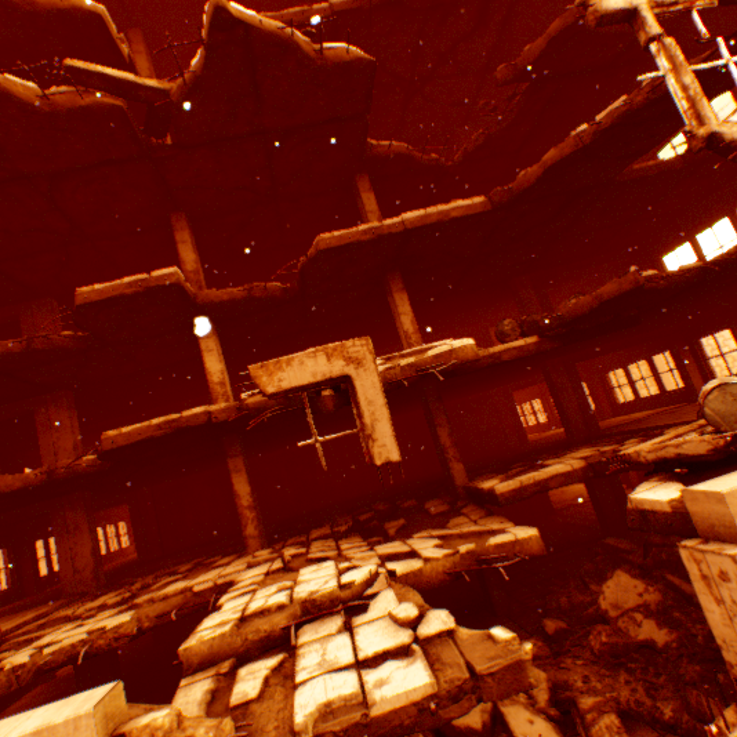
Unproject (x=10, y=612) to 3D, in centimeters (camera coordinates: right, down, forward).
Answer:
(-993, 676, 1186)

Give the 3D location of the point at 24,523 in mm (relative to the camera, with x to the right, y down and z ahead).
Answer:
(-13054, 5894, 16319)

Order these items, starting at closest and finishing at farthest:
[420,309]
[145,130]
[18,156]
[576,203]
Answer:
[18,156] → [145,130] → [576,203] → [420,309]

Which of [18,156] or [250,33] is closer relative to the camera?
[250,33]

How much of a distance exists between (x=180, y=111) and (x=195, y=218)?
11.4 ft

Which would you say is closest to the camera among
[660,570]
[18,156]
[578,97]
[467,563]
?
[467,563]

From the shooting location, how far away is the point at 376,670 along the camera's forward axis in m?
3.54

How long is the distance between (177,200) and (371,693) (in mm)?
11361

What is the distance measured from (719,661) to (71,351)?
13296 millimetres

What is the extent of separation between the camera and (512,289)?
1528 cm

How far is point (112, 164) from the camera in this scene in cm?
962

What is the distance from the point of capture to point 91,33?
9142 millimetres

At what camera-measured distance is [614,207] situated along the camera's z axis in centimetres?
1194

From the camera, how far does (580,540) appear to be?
45.1 ft

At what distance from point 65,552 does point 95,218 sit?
8.95 m

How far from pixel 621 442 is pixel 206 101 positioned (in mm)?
11713

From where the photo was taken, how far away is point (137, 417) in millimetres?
17646

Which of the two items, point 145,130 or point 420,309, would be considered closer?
point 145,130

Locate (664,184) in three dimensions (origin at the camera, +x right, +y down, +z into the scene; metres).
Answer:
(7.46, -4.64, 11.44)

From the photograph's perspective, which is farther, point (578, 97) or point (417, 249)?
point (578, 97)

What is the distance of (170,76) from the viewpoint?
14.4m

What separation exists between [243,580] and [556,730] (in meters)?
4.73

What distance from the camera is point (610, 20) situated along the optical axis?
511 cm
